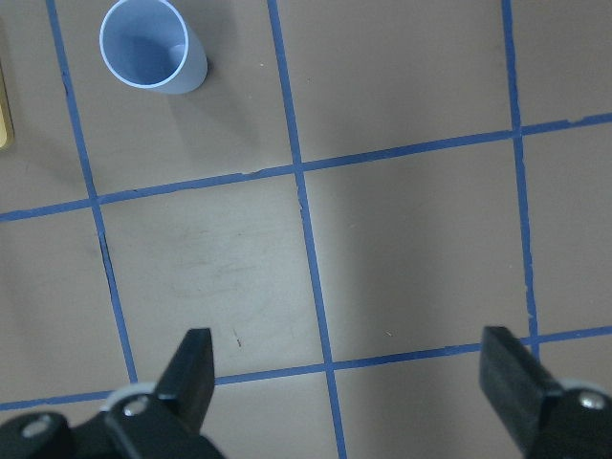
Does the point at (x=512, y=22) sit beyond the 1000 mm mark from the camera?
no
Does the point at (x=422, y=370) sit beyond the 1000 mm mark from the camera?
no
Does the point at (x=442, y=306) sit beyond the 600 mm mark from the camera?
no
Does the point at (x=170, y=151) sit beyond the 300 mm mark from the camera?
yes
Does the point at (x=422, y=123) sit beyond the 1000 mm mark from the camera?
no
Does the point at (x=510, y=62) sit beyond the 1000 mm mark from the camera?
no
